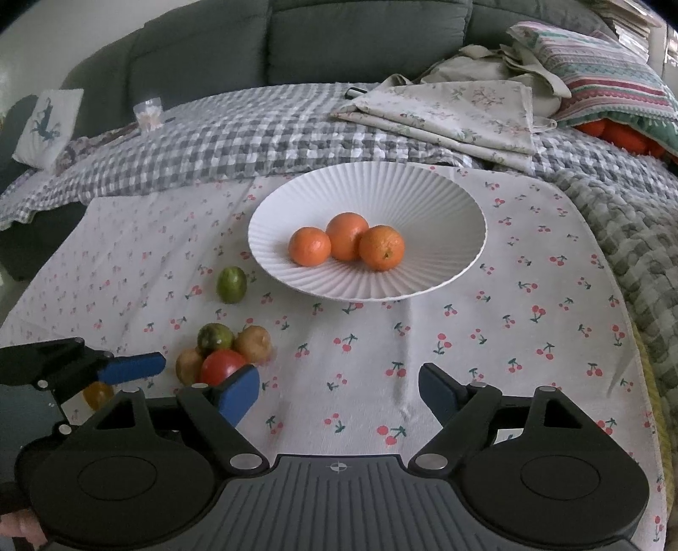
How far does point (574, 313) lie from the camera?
0.211m

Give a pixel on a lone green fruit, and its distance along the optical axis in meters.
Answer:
(231, 285), 0.258 meters

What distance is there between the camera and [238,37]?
0.716 m

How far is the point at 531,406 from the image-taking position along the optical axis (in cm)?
7.1

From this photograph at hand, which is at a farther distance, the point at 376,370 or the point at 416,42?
the point at 416,42

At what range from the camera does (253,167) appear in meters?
0.424

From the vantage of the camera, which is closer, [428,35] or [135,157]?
[135,157]

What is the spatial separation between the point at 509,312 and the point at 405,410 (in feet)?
0.396

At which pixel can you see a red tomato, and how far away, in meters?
[223,366], 0.193 meters

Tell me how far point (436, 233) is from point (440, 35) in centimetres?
72.8

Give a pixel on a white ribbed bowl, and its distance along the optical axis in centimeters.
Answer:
(445, 211), 29.3 centimeters

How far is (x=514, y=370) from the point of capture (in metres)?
0.197

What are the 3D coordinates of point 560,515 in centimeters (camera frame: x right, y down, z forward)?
(3.7, 3.8, 3.4)

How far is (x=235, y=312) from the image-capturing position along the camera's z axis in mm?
266

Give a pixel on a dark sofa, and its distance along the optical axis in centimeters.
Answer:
(360, 38), 65.3 centimeters

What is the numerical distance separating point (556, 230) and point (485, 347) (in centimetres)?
16.6

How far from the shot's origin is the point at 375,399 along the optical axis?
0.651ft

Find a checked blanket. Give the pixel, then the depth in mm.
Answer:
(254, 135), 437 mm

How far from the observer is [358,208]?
33.4 centimetres

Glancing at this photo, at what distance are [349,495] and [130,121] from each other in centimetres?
135.1

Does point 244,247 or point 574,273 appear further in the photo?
point 244,247

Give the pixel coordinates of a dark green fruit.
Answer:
[215,335]

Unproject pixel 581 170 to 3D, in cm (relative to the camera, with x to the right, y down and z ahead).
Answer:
(36.8, -18.7, 35.1)
